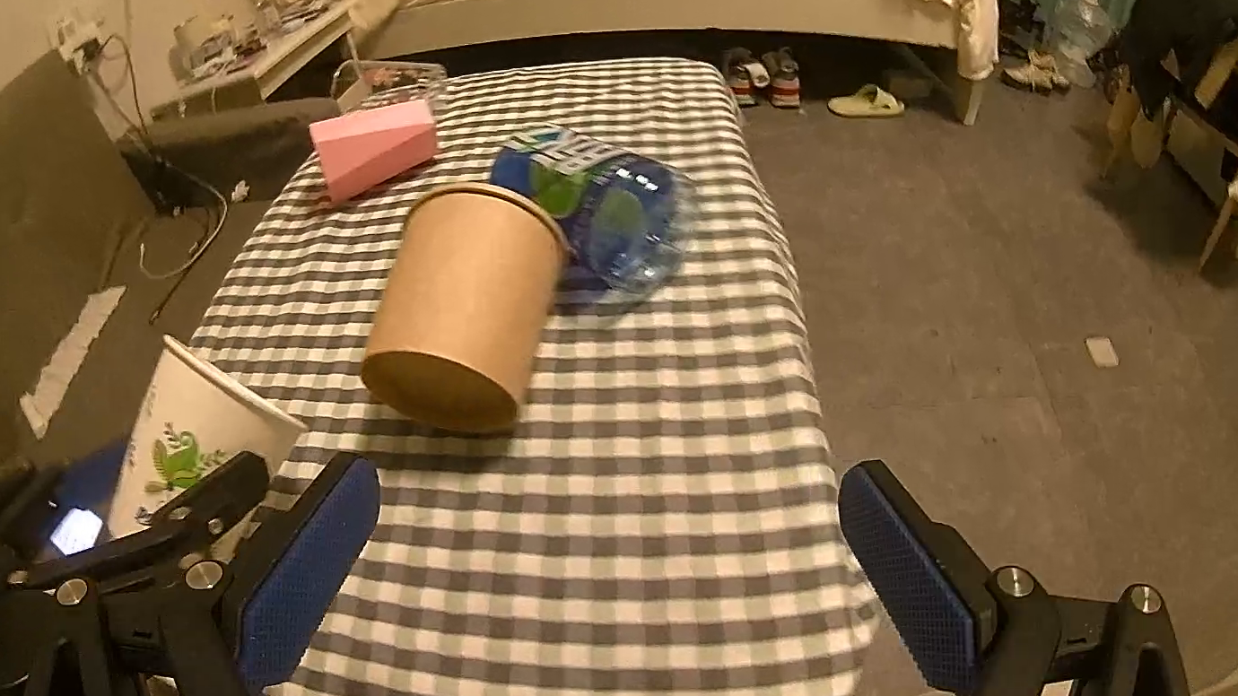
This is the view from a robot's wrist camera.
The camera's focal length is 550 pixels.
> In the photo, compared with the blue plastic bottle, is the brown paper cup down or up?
down
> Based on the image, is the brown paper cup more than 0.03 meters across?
Yes.
